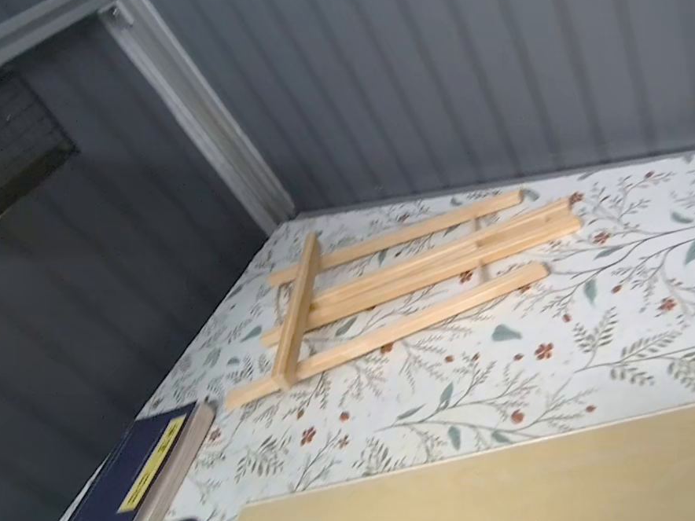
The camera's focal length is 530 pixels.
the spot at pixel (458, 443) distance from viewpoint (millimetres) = 424
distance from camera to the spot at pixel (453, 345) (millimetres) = 505
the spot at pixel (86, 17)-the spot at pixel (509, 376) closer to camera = spot at pixel (509, 376)
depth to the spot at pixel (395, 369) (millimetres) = 528
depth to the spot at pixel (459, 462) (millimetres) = 405
